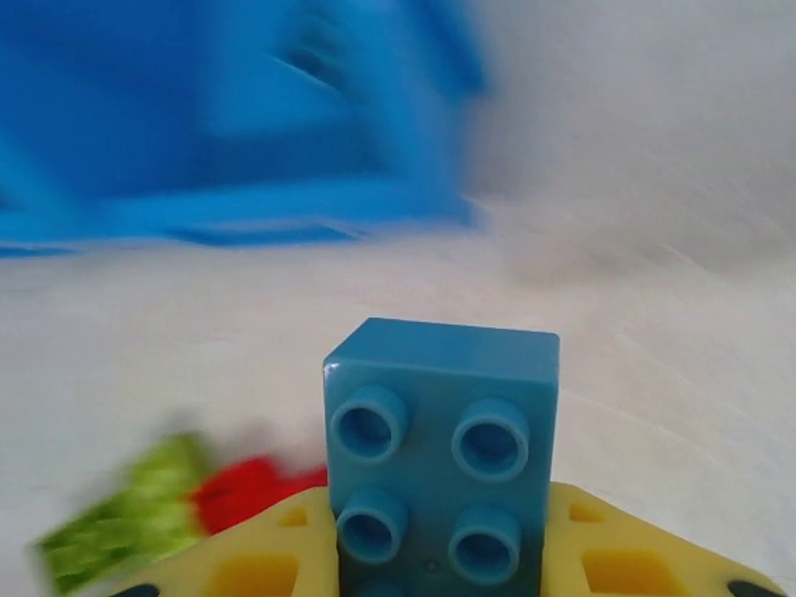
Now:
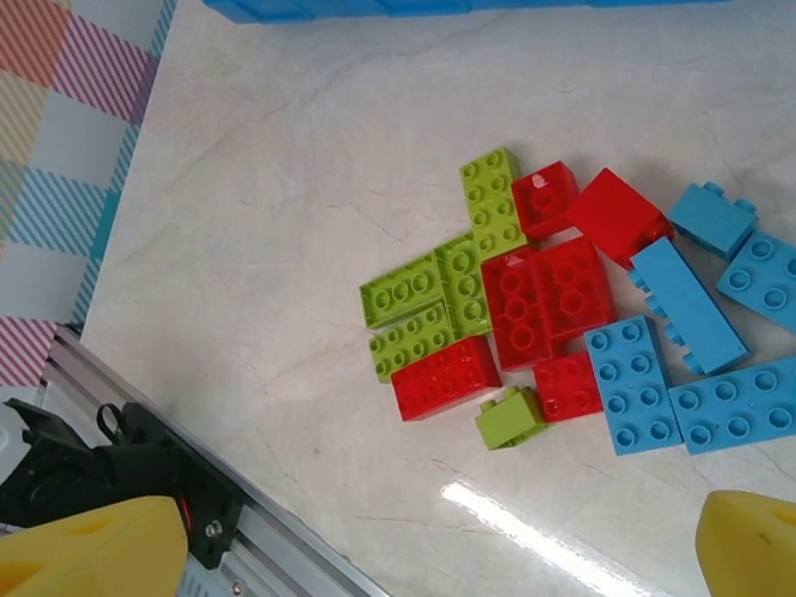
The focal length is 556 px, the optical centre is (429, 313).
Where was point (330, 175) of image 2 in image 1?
out of view
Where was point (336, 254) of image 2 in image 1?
[7, 581]
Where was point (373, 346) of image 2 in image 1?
out of view
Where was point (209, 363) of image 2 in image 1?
out of view
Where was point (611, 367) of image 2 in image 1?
out of view
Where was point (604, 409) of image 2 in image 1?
out of view
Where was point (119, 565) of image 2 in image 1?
on the gripper
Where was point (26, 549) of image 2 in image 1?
on the gripper
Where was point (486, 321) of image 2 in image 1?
out of view
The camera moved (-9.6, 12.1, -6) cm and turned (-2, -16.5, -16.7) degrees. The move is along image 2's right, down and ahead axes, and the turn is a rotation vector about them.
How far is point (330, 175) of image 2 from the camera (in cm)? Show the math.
In image 1: out of view, so can't triangulate
Estimated depth ≈ 43.7 cm
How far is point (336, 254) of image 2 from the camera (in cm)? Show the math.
In image 1: (7, 581)
Lens distortion: small
Without the rotation = (7, 581) rotated by (2, 16.5, 16.7) degrees = (177, 429)
Parallax in y = 429 - 254 = 175 px
Pixels from centre = 429 - 313 = 116 px
Depth = (focal length × move down - pixels from centre × move ahead) / parallax = (556 × 12.1 - 116 × (-6)) / 175 = (6727.6 - (-696)) / 175 = 7423.6 / 175 = 42.4 cm
